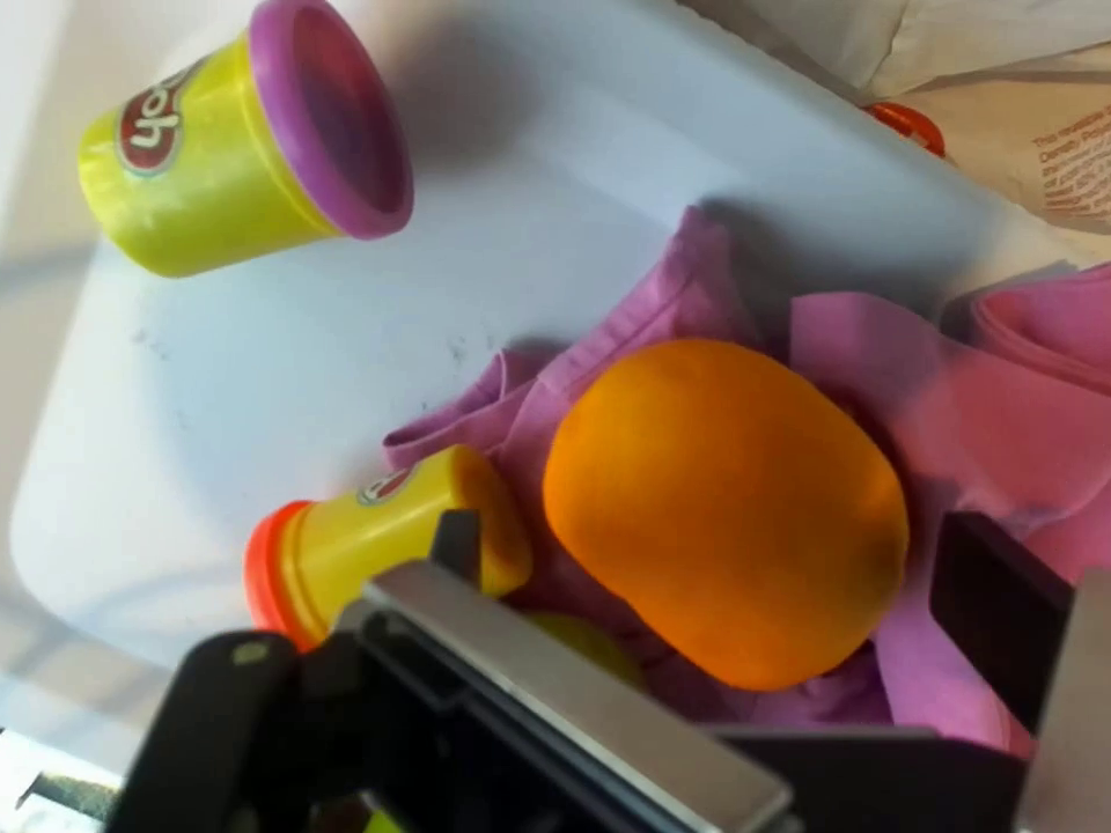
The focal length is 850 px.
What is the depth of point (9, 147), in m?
0.196
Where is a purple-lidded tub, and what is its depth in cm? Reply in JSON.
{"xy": [212, 152], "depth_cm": 16.2}
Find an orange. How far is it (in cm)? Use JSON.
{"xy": [727, 515], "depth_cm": 14.7}
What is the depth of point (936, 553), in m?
0.166
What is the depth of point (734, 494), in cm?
14.7
